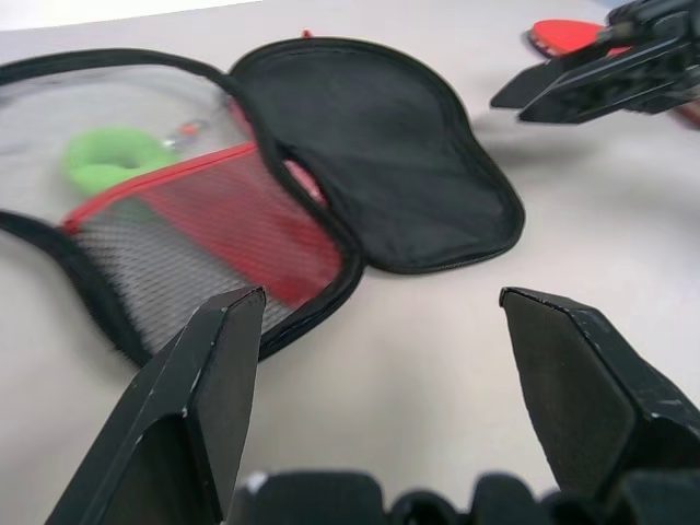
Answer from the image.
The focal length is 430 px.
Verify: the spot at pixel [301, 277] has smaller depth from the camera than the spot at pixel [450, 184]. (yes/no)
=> Yes.
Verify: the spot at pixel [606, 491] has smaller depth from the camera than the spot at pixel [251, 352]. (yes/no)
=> Yes.
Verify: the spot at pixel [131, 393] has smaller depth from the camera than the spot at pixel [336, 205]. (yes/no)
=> Yes.
